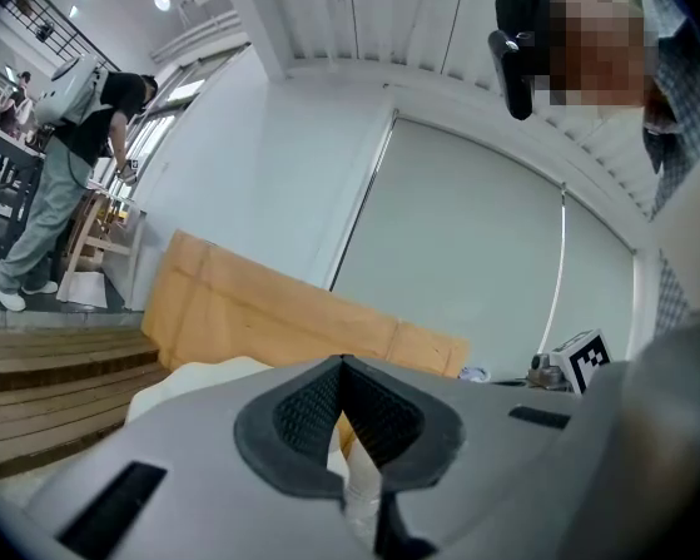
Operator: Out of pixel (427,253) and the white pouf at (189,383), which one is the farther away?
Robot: pixel (427,253)
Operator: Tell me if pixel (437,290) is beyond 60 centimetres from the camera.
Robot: yes
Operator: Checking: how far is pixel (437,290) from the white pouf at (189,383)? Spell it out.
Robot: one hundred thirty-nine centimetres
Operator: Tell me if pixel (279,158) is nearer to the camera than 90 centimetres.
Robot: no
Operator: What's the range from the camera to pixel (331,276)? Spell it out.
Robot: one hundred nine centimetres
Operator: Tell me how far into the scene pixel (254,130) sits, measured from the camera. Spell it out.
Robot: one hundred thirteen centimetres
